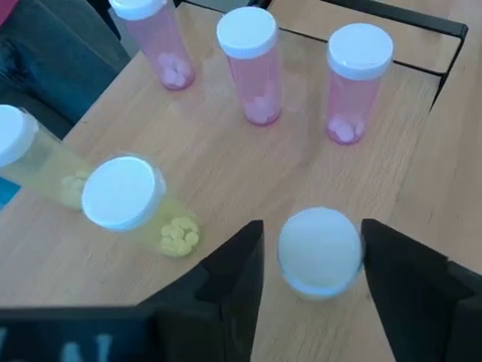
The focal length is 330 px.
(1) which way does the bottle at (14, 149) need to move to get to the white cap at (360, 43)? left or right?
1: left
2: right
Solution: 2
(2) From the camera's view, to reach the white cap at (360, 43), which way must the round cap at (1, 127) travel horizontally?
1: left
2: right
Solution: 2
(3) quick one: in the image, would the round cap at (1, 127) go down or up to get to the white cap at (360, 43)?
1: down
2: up
Solution: 2
(4) With the white cap at (360, 43) as the fixed target, is the bottle moved down or up in the image?
1: down
2: up
Solution: 2
(5) Would you say the white cap at (360, 43) is narrower than 43 mm?
1: No
2: Yes
Solution: 2
